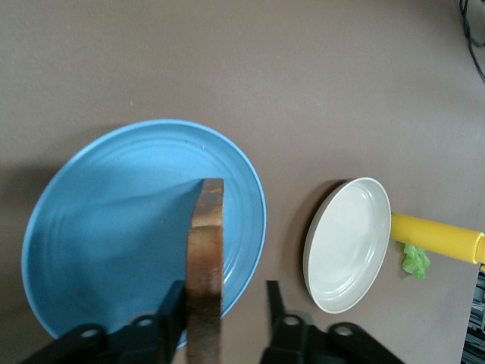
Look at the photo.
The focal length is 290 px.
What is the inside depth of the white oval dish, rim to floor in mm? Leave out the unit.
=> 19
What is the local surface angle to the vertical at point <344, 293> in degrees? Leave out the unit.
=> 63
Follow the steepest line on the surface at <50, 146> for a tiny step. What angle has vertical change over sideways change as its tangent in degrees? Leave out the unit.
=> 0
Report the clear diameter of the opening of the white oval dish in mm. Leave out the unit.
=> 187
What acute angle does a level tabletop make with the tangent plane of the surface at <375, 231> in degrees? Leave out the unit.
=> 28
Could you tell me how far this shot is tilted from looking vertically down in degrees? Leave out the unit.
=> 38
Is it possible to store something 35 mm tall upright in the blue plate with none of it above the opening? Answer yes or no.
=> No
